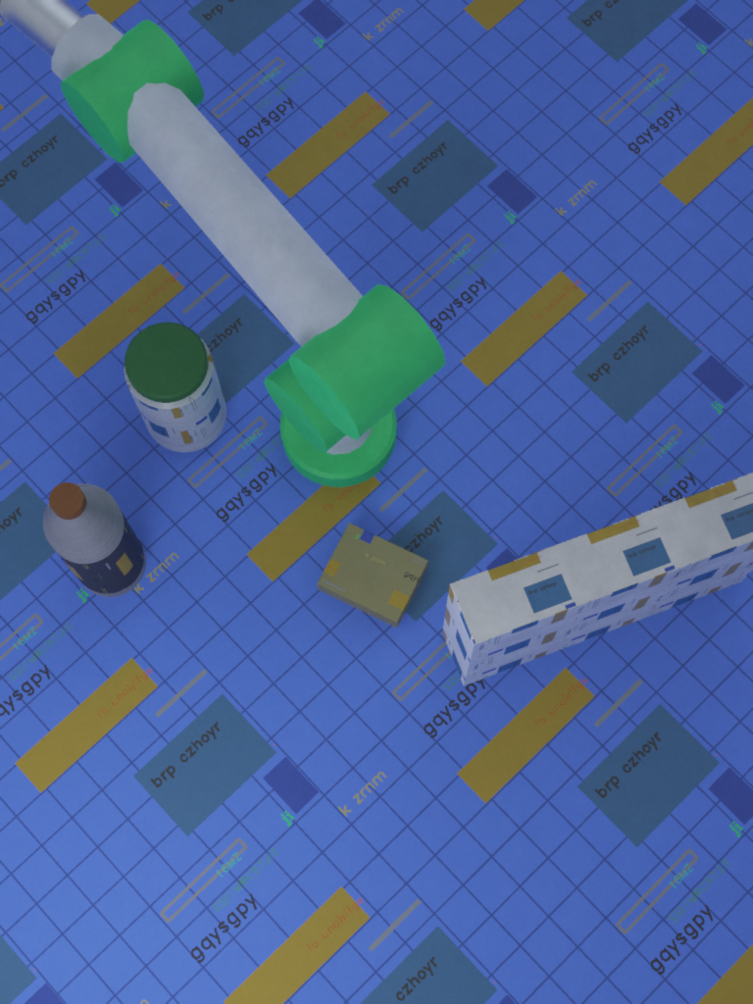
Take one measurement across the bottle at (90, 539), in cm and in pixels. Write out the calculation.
True size ≈ 6.6 cm
Endpoints: (63, 558), (125, 517)
Apparent size = √((125 − 63)² + (558 − 517)²) = 74 px
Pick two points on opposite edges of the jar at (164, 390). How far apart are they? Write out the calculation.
True size ≈ 8.0 cm
Endpoints: (135, 400), (215, 373)
Apparent size = √((215 − 135)² + (400 − 373)²) = 84 px
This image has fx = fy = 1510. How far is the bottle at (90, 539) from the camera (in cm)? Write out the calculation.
Distance from the camera = focal length × true size / apparent size = 1510 × 6.6 / 74 = 134.7 cm
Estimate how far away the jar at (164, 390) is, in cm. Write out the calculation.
Distance from the camera = focal length × true size / apparent size = 1510 × 8.0 / 84 = 143.8 cm
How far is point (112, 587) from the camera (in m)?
1.46
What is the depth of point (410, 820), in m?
1.43
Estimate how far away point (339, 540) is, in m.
1.48
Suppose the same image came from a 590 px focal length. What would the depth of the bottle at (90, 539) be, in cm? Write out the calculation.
Distance from the camera = focal length × true size / apparent size = 590 × 6.6 / 74 = 52.6 cm
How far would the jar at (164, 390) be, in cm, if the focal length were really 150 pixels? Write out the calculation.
Distance from the camera = focal length × true size / apparent size = 150 × 8.0 / 84 = 14.3 cm
